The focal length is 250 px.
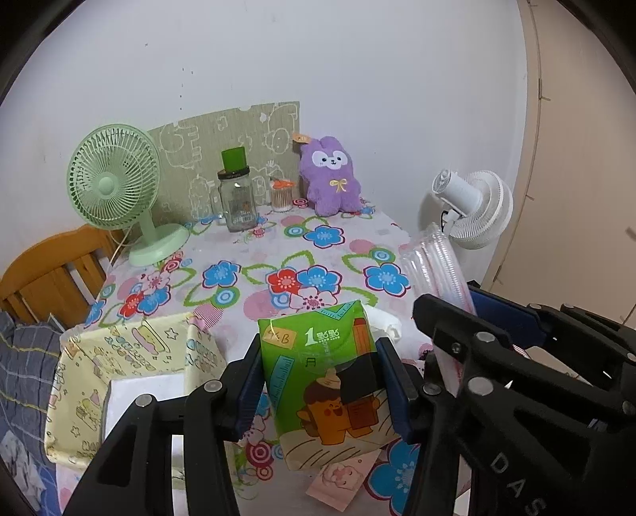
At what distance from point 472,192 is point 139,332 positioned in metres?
0.85

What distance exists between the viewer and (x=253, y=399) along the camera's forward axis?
0.275 feet

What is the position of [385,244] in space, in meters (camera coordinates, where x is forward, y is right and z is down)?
(0.468, 0.129, -0.065)

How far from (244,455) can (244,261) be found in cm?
33.2

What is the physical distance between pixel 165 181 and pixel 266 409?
60.0 cm

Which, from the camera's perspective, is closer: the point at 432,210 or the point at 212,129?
the point at 212,129

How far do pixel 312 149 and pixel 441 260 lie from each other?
1.798 feet

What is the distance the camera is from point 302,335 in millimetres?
105

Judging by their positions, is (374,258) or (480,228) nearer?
(374,258)

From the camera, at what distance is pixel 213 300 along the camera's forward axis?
1.182 ft

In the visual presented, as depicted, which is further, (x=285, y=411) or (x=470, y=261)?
(x=470, y=261)

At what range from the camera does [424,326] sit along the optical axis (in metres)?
0.11

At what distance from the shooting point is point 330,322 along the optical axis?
110 millimetres

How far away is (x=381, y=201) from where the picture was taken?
2.536 feet

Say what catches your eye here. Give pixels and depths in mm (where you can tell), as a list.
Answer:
- pink card (342,480): 160 mm
- green tissue pack (330,381): 94 mm
- green desk fan (115,186)
- purple plush toy (330,178): 542 mm
- flowered tablecloth (254,278): 400 mm
- green lid (234,160): 443 mm

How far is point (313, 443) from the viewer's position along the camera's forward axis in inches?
3.10

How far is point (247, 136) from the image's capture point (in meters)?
0.53

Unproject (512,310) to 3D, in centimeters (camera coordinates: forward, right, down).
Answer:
(8.8, 9.1, 1.6)
